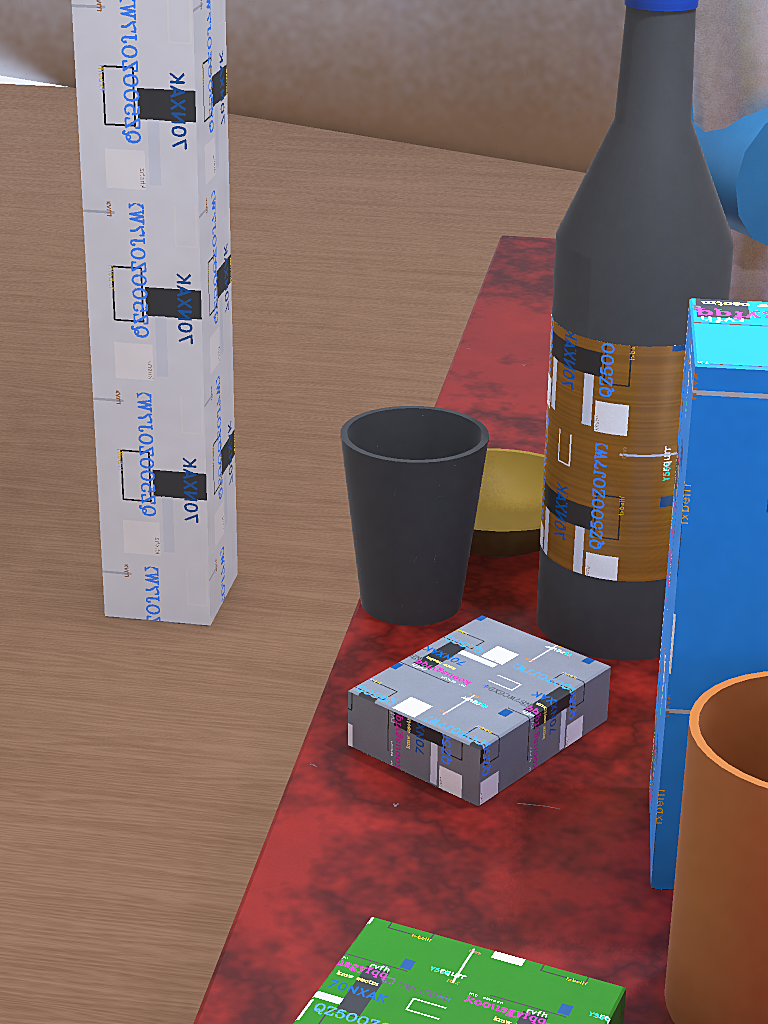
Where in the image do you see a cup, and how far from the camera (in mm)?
(413, 508), 866 mm

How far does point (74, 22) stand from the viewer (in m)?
2.185

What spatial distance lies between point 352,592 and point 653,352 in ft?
5.860

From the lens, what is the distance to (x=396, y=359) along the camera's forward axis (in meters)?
3.399

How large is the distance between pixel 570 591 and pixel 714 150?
362 millimetres

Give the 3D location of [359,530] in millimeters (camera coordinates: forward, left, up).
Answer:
(888, 11, -9)

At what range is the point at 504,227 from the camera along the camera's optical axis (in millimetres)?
4152

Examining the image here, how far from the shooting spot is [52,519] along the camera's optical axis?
277.8cm

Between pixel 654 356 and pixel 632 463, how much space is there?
49 mm

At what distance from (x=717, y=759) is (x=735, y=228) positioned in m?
0.592

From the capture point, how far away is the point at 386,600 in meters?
0.896

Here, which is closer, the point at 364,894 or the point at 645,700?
the point at 364,894

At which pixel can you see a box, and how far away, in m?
(478, 708), 0.778 m

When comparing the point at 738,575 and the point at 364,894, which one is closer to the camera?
the point at 738,575

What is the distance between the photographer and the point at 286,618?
98.86 inches

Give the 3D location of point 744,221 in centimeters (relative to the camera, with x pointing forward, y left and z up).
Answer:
(110.7, -20.7, 16.6)

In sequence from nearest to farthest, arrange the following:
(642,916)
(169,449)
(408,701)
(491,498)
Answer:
(642,916)
(408,701)
(491,498)
(169,449)

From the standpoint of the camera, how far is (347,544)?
8.907 ft

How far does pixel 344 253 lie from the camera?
3966 millimetres
